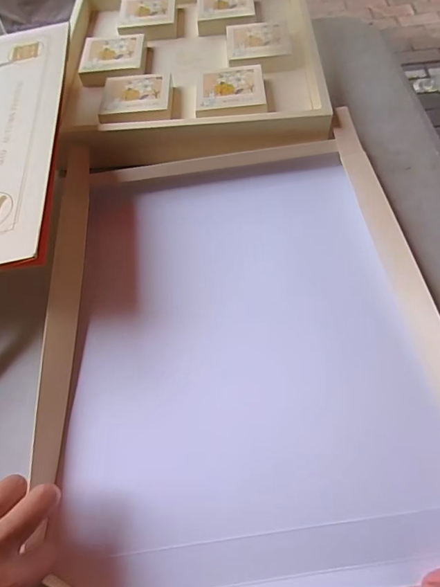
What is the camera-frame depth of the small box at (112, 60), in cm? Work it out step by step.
Opposite edges: (80, 60), (146, 60)
Physical size across the line of sight ~ 9.1 cm
Apparent size = 146 - 80 = 66 px
Focal length ~ 390 px
Distance from the camera = focal length * physical size / apparent size = 390 * 9.1 / 66 = 53.8 cm
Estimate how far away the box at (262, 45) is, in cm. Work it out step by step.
Opposite edges: (226, 45), (290, 37)
Physical size across the line of sight ~ 8.7 cm
Apparent size = sqrt((290 - 226)**2 + (45 - 37)**2) = 64 px
Distance from the camera = focal length * physical size / apparent size = 390 * 8.7 / 64 = 53.0 cm
